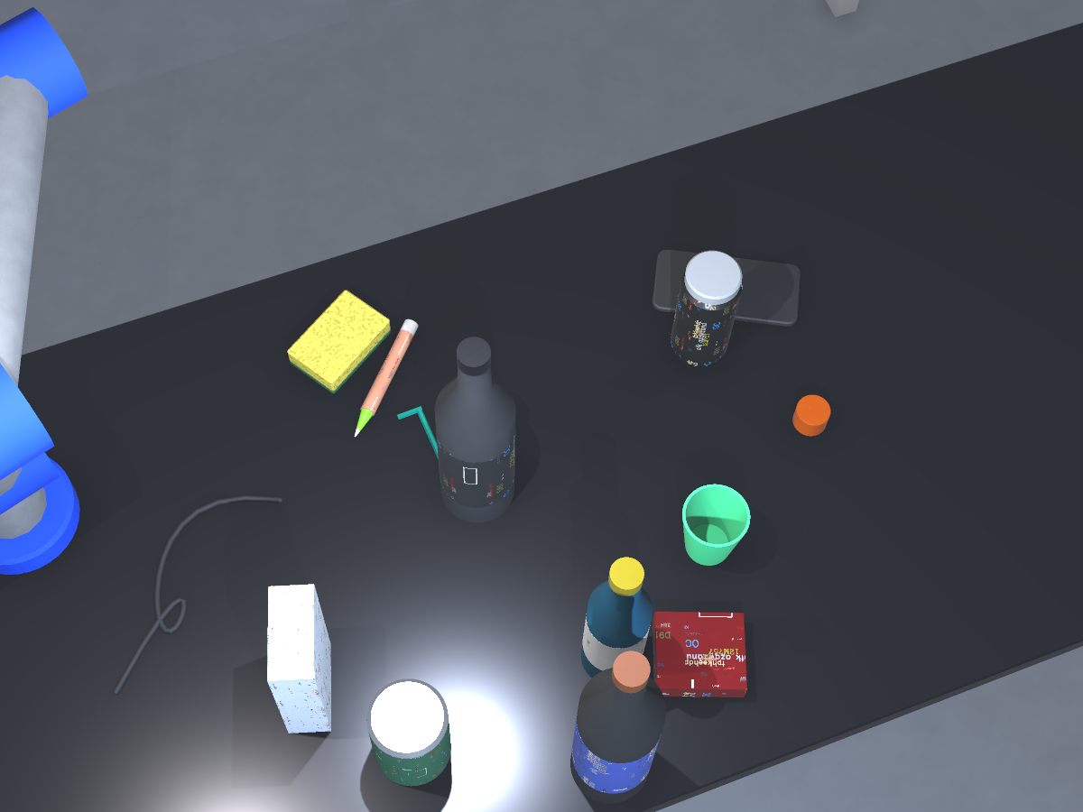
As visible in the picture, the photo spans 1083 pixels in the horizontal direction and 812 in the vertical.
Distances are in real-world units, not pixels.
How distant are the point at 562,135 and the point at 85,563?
130.8 centimetres

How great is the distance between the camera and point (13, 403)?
4.428ft

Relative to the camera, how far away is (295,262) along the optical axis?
2.66 meters

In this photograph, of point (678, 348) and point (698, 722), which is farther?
point (678, 348)

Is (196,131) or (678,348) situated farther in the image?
(196,131)

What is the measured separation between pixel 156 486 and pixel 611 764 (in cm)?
57.5

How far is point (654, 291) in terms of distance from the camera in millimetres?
1865

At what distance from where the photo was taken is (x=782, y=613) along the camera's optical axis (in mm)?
1713

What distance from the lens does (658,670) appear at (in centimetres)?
165.5

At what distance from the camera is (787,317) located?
185.4 centimetres

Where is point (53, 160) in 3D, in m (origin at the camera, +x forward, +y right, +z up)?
(2.731, -0.779, 0.393)

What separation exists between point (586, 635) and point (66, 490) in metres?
0.55

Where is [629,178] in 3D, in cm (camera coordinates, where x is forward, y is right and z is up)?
(193.9, 10.0, 25.8)

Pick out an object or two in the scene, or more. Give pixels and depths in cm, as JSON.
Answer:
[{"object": "cylinder", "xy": [811, 415], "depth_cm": 178.1}, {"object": "bottle", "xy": [476, 438], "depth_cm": 157.5}]

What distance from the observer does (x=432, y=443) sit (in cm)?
178.1

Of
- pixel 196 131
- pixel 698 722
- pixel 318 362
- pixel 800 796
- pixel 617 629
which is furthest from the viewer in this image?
pixel 196 131

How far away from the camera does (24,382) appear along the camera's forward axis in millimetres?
1808

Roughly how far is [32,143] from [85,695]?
0.53 m
